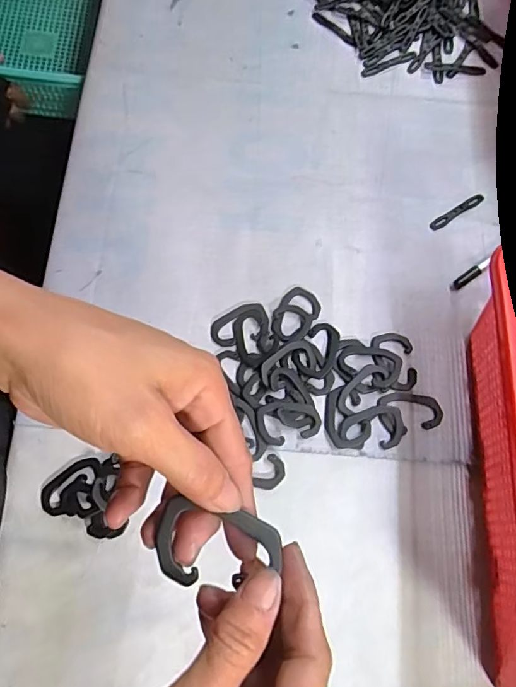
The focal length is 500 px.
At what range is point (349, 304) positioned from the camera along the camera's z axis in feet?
1.506

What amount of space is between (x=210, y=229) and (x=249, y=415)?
0.610 feet

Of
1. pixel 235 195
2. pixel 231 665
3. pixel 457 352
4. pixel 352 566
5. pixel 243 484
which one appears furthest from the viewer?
pixel 235 195

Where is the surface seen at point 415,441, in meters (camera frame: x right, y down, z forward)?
(0.132, 0.082, 0.418)

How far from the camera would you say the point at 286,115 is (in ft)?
1.731

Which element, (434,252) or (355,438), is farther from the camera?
(434,252)

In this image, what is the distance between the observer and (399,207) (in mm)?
495

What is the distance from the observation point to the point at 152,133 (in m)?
0.518

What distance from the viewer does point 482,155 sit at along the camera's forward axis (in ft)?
1.715

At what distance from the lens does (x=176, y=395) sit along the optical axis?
0.193m

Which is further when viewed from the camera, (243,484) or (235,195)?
(235,195)

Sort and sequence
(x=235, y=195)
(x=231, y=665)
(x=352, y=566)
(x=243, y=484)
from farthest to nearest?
(x=235, y=195) > (x=352, y=566) > (x=243, y=484) > (x=231, y=665)

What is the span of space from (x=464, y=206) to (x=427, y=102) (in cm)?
14.1

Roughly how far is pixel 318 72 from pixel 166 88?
167 mm

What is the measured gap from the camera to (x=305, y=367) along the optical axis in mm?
431

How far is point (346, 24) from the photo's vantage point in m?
0.587

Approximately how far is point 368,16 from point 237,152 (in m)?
0.257

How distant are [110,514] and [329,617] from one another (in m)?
0.241

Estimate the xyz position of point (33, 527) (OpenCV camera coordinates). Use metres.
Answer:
(-0.176, 0.144, 0.390)

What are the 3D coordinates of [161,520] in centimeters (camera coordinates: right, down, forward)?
(-4.0, 7.2, 20.4)

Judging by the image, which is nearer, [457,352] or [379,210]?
[457,352]

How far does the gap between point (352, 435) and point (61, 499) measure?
238 millimetres

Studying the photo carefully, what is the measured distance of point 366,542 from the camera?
38.7 centimetres
